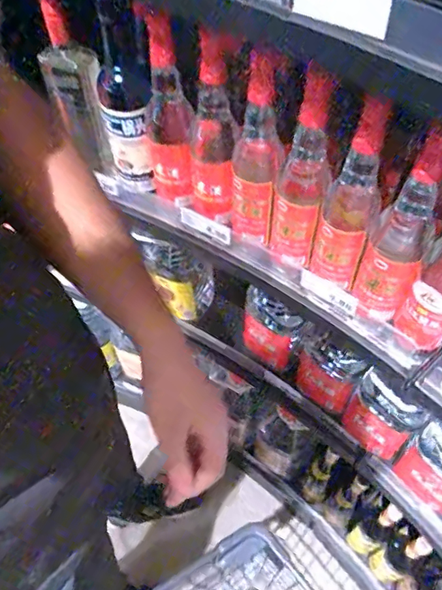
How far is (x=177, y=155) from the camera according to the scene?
692 millimetres

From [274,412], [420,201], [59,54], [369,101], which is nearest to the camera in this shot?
[369,101]

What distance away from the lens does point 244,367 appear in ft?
3.195

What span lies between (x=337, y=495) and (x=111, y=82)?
0.867 metres

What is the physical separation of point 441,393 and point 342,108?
1.179 ft

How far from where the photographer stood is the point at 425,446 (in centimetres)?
67.2

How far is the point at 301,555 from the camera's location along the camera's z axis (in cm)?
113.7

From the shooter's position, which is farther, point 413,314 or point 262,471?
point 262,471

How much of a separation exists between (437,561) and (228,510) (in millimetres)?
616

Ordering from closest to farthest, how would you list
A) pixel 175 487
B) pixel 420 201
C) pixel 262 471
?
pixel 175 487 < pixel 420 201 < pixel 262 471

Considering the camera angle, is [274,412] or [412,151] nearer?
[412,151]

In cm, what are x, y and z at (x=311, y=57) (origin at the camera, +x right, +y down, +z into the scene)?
(8.7, -22.4, 47.2)

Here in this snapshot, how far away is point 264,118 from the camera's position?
590 mm

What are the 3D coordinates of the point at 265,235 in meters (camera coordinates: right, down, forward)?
(0.063, -0.081, 0.672)

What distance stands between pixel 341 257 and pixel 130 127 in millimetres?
345

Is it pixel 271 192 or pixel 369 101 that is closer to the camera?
pixel 369 101

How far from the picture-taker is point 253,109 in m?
0.588

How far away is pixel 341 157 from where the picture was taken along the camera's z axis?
1.842 feet

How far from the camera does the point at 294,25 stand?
45.0 centimetres

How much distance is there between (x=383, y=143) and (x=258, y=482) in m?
0.987

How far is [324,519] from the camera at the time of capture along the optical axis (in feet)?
3.482

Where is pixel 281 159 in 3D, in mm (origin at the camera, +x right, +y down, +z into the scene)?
(79, -172, 627)

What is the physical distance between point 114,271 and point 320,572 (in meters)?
1.055
